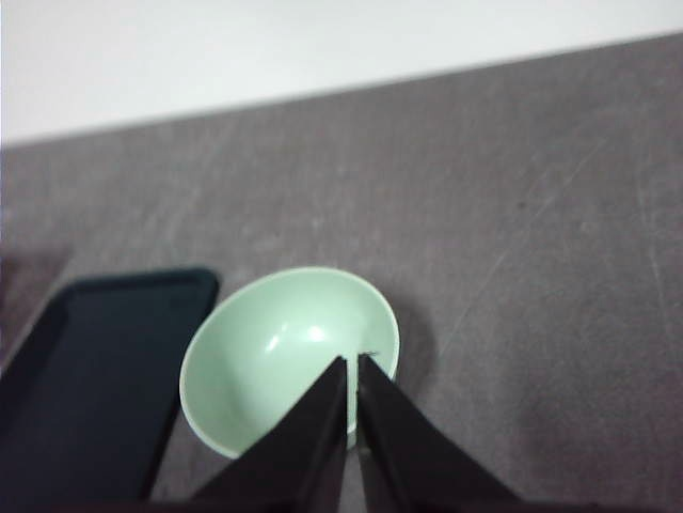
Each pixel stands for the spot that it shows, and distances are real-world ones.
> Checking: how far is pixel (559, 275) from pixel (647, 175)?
The vector from pixel (559, 275) to pixel (647, 175) has a length of 143 mm.
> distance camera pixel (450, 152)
The depth of pixel (450, 152) is 506 mm.
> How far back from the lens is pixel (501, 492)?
Looking through the camera, pixel (501, 492) is about 70 mm away.
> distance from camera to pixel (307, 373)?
The depth of pixel (307, 373) is 351 mm.
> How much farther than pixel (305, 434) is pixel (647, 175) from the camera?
The depth of pixel (647, 175) exceeds that of pixel (305, 434) by 338 mm.
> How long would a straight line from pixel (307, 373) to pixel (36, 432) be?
The Euclidean distance from pixel (307, 373) to pixel (36, 432) measures 199 mm.
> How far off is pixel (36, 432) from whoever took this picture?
The distance from the camera to pixel (36, 432) comes out to 349 mm.
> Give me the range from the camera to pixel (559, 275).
Looking through the camera, pixel (559, 275) is about 365 mm away.
